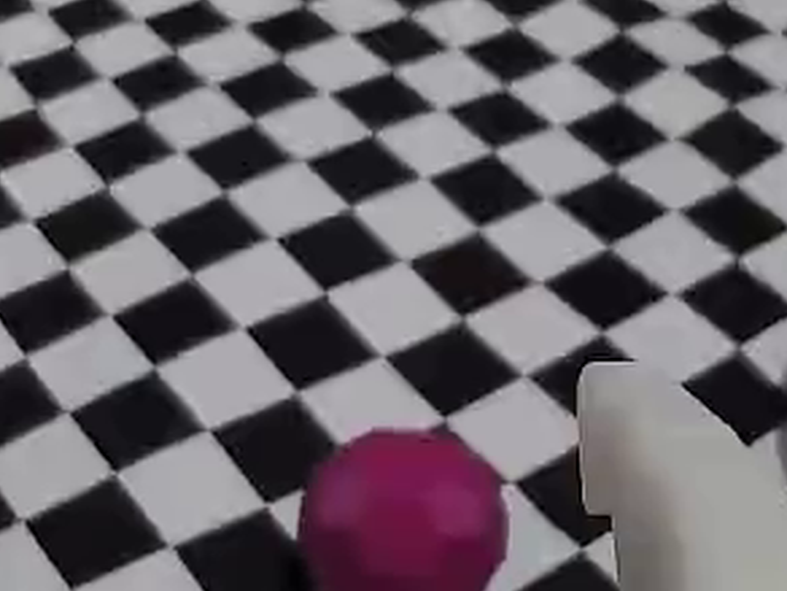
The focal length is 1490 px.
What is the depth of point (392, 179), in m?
0.337
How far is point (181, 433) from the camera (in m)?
0.271
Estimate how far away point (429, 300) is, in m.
0.307
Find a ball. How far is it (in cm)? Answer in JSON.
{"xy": [408, 524], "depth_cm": 22.3}
